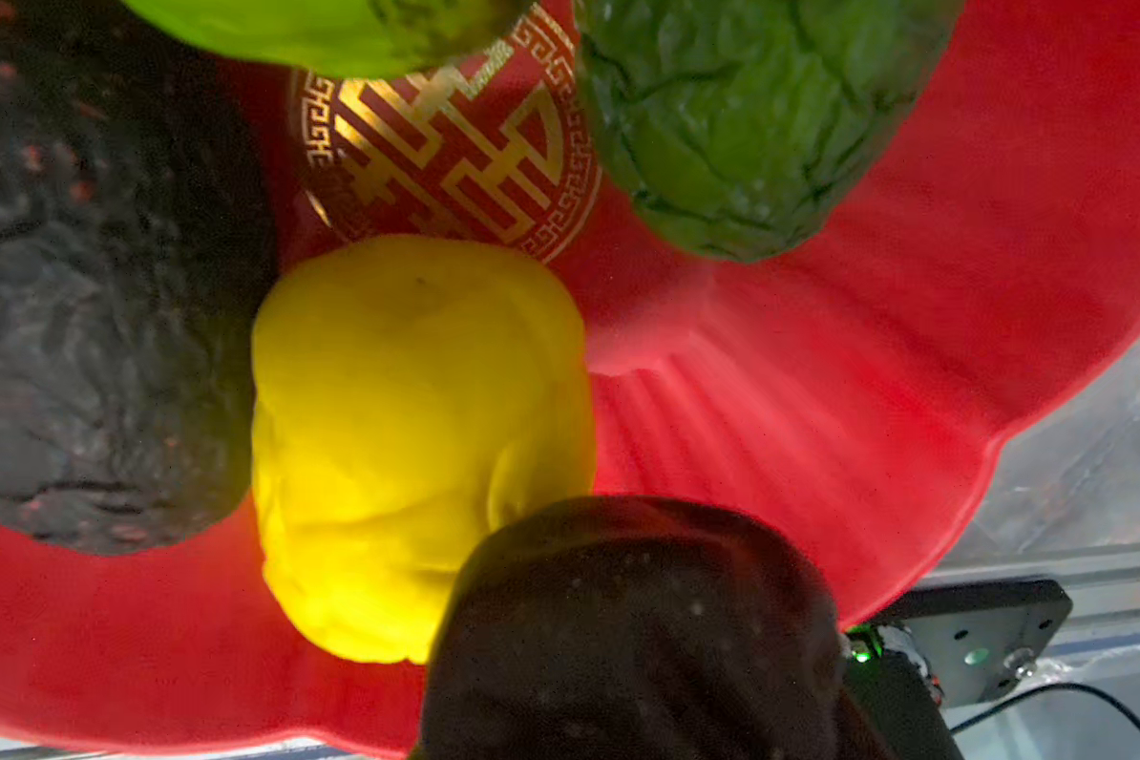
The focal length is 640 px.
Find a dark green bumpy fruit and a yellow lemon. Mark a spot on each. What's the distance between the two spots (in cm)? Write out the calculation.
Dark green bumpy fruit: pixel (772, 17), depth ≈ 7.5 cm
Yellow lemon: pixel (414, 435), depth ≈ 8.8 cm
Gap in the image plane ≈ 6.6 cm
Depth gap = 8.8 - 7.5 = 1.3 cm
Straight-line distance = sqrt(gap in the image plane^2 + depth gap^2) = sqrt(6.6^2 + 1.3^2) = 6.7 cm
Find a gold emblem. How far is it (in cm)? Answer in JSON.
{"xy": [451, 141], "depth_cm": 12.7}
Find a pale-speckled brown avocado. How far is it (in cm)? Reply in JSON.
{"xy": [634, 671], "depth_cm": 6.0}
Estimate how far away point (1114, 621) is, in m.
0.30
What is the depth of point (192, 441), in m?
0.10
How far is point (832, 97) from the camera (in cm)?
8.0
